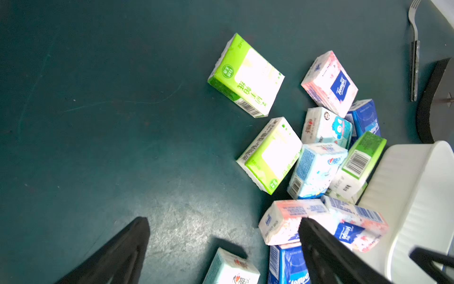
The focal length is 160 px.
1. How far left/right must the TCP travel to sit in line with the green packet located at 243,76?
0.019 m to the right.
2. Tell me the sideways offset of the light blue cartoon packet located at 325,128 relative to the end effector.
0.132 m to the right.
3. How much should the hand move up or down, in its own frame, to line up with the green packet located at 243,76?
0.067 m up.
4. How much distance separates the camera from the green packet located at 243,76?
0.165 m.
5. How far must the jaws travel forward to reach the level of the light blue cartoon packet located at 325,128?
0.129 m.
6. In the wrist camera, up or down from the end effector centerline, how far is the light blue cartoon packet located at 325,128?
0.005 m up.
